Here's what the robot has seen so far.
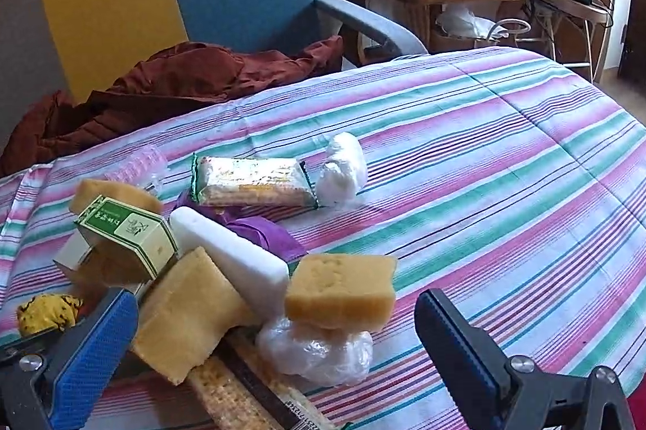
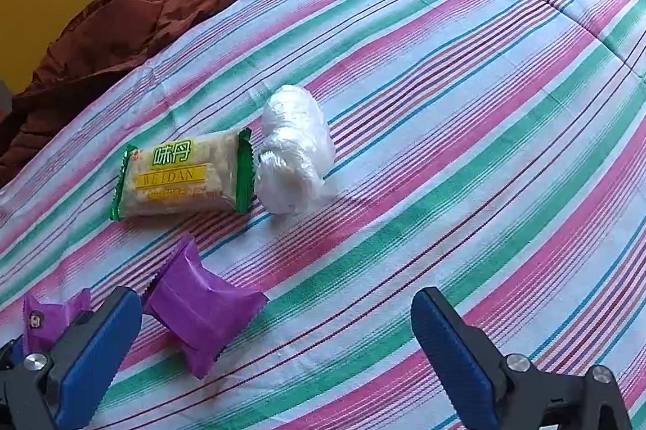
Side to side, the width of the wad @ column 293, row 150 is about 4 cm.
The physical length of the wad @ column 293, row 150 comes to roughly 7 cm.
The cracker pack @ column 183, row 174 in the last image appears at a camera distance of 22 cm.
